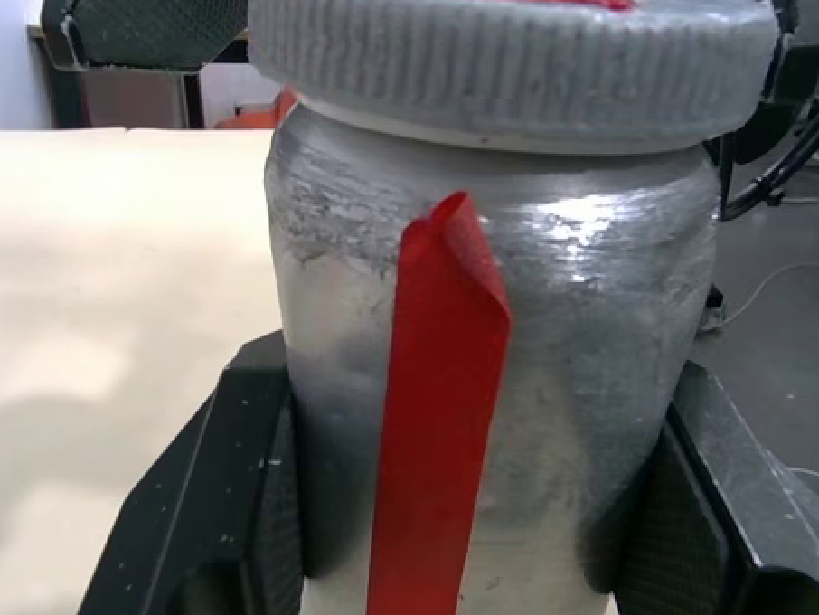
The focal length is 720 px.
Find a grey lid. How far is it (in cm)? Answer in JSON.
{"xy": [387, 53], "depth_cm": 5.6}
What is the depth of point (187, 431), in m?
0.070
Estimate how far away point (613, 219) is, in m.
0.060
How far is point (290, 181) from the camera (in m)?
0.065
